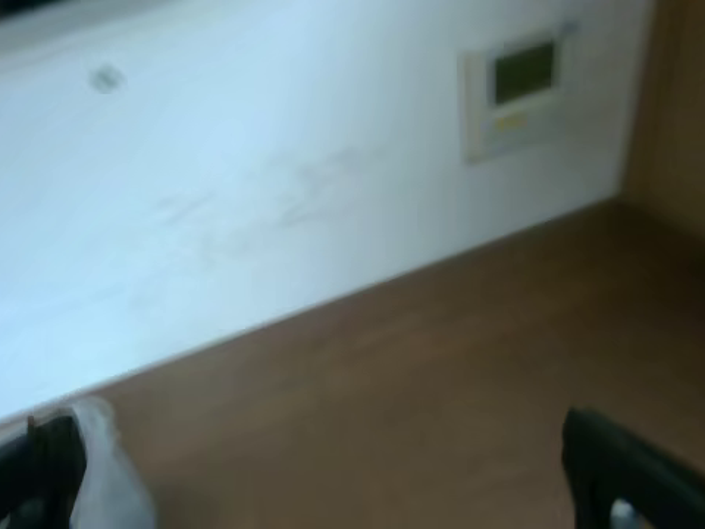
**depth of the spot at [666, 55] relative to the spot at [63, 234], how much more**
8.7 cm

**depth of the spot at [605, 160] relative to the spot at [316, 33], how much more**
20.5 cm

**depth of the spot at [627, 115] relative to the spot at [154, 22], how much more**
22.3 cm

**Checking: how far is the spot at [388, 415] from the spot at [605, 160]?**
44.1 cm

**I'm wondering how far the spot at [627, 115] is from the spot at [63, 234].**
66.9 cm

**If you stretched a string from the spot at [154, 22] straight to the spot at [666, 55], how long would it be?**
53.4 cm

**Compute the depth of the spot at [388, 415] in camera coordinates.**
47.7 cm

